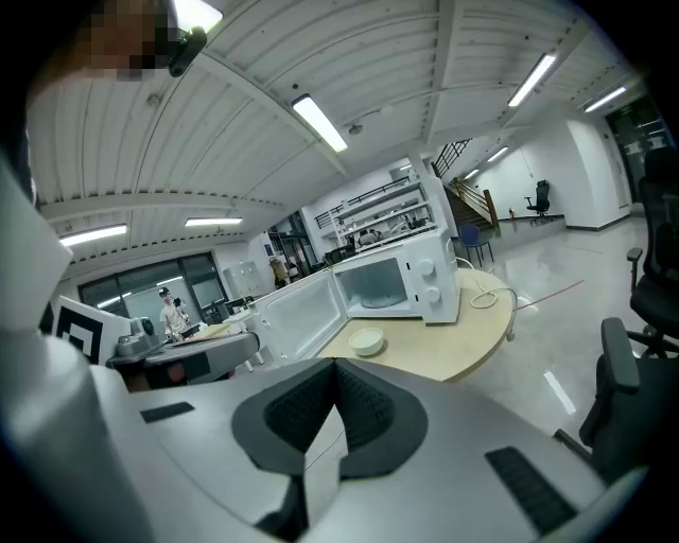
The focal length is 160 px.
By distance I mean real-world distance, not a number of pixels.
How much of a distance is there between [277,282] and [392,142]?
190.44 inches

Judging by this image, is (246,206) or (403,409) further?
(246,206)

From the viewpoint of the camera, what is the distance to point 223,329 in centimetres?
188.2

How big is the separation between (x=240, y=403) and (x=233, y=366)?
9.5cm

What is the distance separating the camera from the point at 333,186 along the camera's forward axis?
11.778 feet

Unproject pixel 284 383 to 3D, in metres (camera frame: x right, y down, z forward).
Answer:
(-0.026, 0.053, 0.071)

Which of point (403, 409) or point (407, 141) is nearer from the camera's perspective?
point (403, 409)

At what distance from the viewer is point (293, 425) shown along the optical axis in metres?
0.062

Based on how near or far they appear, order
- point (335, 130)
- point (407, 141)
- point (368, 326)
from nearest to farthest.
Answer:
point (368, 326) → point (335, 130) → point (407, 141)

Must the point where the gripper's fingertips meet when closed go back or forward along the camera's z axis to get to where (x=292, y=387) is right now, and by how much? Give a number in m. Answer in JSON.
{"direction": "back", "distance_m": 0.038}

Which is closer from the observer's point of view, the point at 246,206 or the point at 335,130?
the point at 335,130

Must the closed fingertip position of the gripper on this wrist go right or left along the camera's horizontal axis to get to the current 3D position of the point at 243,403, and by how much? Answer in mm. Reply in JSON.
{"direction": "left", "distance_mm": 29}

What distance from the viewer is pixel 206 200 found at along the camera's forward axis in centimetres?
219.3

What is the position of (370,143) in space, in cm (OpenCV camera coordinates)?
(67.7, -264.3, 256.3)

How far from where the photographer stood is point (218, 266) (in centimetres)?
402.2

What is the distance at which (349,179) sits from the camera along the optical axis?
3405mm

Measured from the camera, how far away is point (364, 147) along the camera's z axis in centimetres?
266.0

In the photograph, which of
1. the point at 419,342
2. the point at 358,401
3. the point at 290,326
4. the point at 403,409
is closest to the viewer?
the point at 403,409

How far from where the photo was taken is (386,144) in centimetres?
270.8

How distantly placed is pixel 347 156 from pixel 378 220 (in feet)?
4.861

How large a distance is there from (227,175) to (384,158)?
3.134 metres

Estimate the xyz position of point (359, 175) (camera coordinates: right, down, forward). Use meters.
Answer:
(0.528, -2.380, 3.313)

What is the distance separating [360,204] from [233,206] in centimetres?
255.7

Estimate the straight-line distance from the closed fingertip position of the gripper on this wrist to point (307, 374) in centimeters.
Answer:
2.3

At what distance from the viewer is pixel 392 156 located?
2.922 meters

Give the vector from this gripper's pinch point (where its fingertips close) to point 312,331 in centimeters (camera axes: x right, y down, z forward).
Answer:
(-7.7, 13.4, 44.1)

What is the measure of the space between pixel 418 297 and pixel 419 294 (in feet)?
0.036
